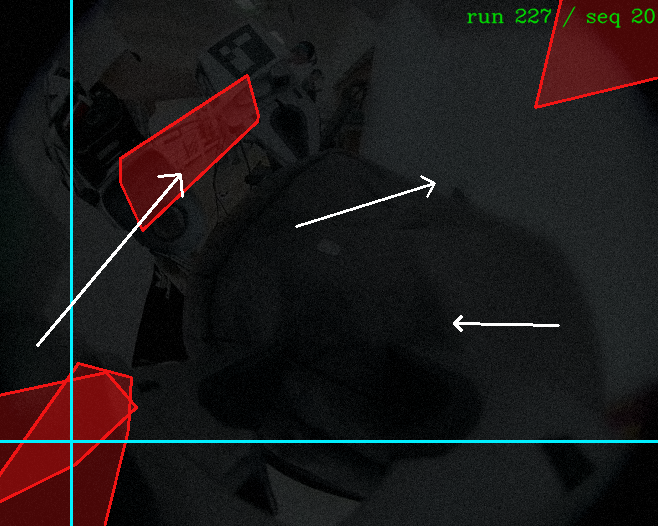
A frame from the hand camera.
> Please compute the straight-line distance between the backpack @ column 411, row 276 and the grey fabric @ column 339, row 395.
10.9 centimeters
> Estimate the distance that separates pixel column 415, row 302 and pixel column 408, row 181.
17.9 centimeters
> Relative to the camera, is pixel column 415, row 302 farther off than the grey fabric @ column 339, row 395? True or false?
True
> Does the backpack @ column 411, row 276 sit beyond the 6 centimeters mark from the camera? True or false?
True
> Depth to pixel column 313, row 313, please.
11.5 centimeters
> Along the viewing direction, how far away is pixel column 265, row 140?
14.9 centimeters
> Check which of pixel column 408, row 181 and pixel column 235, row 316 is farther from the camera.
Pixel column 408, row 181
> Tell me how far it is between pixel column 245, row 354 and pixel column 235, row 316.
5.8 centimeters
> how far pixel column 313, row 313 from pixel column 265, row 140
20.1 centimeters
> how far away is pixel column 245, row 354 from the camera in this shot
6.3 centimeters
